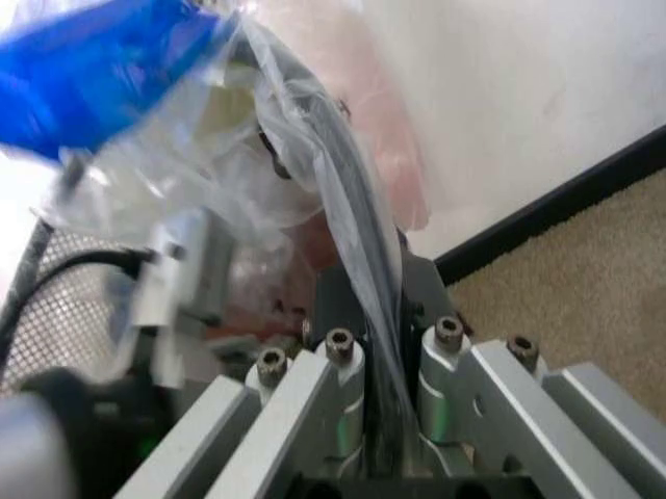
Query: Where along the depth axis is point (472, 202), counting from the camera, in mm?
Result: The z-distance from the camera to point (472, 202) is 493 millimetres.
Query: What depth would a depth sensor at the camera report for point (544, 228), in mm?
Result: Looking through the camera, point (544, 228) is about 516 millimetres away.
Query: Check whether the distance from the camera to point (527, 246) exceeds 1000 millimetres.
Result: No.
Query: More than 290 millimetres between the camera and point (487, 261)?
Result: Yes.
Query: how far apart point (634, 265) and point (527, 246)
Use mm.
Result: The direct distance between point (634, 265) and point (527, 246) works out to 126 millimetres.
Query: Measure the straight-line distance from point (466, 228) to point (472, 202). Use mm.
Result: Straight-line distance, point (466, 228) to point (472, 202): 34 millimetres.
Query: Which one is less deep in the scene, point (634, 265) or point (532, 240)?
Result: Point (634, 265) and point (532, 240) differ in depth, and the closer of them is point (634, 265).
